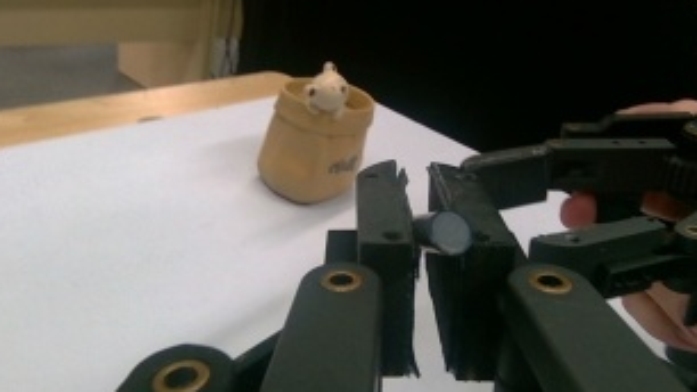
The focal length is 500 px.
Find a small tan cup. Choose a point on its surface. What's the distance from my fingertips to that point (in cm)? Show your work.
Where the fingertips would meet: pixel (406, 233), depth: about 11.4 cm
Small tan cup: pixel (313, 149), depth: about 36.0 cm
Forward = object depth - fingertip depth = 36.0 - 11.4 = 24.6 cm
Right of the fingertips: about -4.7 cm
Down from the fingertips: about -4.5 cm
Distance = sqrt(forward^2 + right^2 + down^2) = sqrt(24.6^2 + (-4.7)^2 + (-4.5)^2) = 25.4 cm
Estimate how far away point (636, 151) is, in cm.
19.4
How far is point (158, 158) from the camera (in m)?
0.389
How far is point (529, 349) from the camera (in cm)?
6.8
